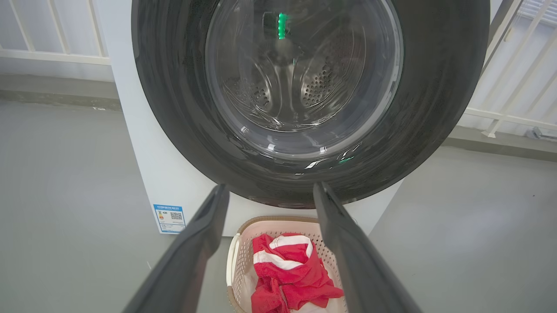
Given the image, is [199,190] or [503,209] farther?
[503,209]

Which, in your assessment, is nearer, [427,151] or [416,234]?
[427,151]

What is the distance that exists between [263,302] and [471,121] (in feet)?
5.860

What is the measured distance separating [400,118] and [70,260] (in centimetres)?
77.9

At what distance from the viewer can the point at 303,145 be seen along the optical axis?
0.450 metres

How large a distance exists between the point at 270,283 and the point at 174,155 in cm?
32.7

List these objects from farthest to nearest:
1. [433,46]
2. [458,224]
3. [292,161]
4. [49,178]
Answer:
[458,224] > [49,178] > [292,161] > [433,46]

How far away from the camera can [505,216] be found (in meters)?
1.005

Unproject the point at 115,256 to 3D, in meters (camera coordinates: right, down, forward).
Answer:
(-0.397, 0.220, 0.496)

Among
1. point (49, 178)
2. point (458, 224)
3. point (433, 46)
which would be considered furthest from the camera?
point (458, 224)

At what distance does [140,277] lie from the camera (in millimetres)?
472

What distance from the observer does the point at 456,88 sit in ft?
1.073

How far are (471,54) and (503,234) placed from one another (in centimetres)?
105.6

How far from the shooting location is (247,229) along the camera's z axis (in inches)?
19.09

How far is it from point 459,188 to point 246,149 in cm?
126.9

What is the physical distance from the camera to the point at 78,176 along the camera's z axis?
2.109ft

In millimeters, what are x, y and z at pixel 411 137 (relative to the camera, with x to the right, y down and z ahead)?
(247, -54, 390)

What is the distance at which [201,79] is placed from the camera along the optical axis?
33.2 centimetres

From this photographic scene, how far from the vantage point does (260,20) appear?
1.062 ft

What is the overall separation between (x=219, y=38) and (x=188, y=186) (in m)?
0.306

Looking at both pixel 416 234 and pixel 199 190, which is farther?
pixel 416 234

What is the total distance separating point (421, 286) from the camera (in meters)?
0.615

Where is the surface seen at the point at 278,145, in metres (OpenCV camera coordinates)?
(-0.002, -0.043, 0.444)
